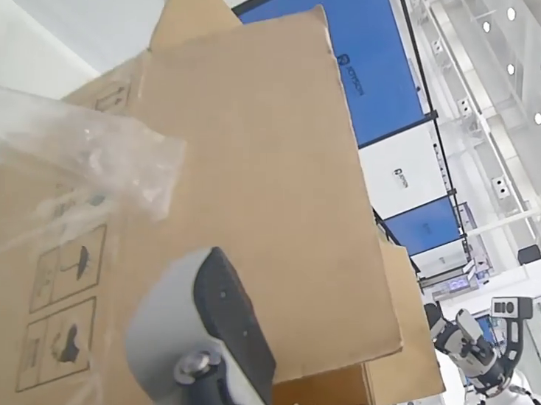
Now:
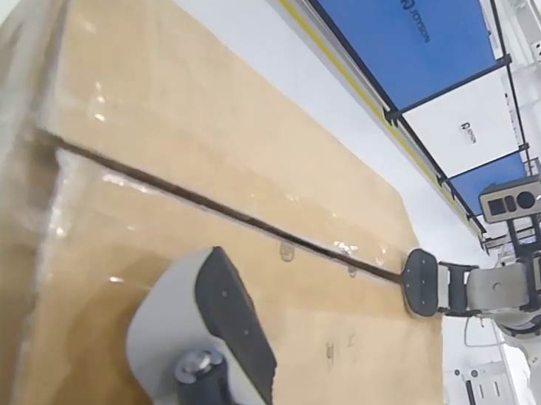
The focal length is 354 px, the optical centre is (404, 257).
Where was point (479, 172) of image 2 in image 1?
[412, 214]
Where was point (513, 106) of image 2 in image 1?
[441, 155]
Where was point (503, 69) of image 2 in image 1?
[431, 122]
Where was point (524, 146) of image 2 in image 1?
[452, 191]
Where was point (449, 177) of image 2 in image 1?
[383, 218]
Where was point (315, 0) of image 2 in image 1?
hidden
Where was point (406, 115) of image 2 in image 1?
hidden
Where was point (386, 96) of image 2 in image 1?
hidden
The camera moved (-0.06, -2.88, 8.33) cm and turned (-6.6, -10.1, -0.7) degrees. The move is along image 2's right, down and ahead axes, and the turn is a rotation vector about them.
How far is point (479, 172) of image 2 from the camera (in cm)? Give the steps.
In image 1: (412, 214)
Lens distortion: small
Without the rotation = (412, 214) rotated by (6.6, 10.1, 0.7) degrees = (477, 171)
Disparity in x = 477 - 479 = -2 px, too small to triangulate
Depth ≈ 437.2 cm
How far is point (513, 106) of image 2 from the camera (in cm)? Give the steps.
In image 1: (441, 155)
Lens distortion: small
Without the rotation = (441, 155) rotated by (6.6, 10.1, 0.7) degrees = (511, 105)
Disparity in x = 511 - 513 = -2 px, too small to triangulate
Depth ≈ 341.0 cm
